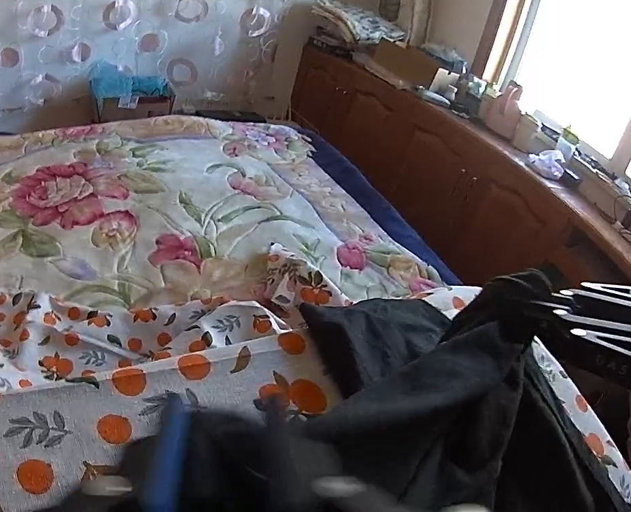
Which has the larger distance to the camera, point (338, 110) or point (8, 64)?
Point (338, 110) is further away.

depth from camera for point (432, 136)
Around 150cm.

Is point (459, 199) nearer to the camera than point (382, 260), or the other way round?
I'd say point (382, 260).

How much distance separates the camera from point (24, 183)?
Looks like 74cm.

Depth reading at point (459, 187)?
Roughly 144cm.

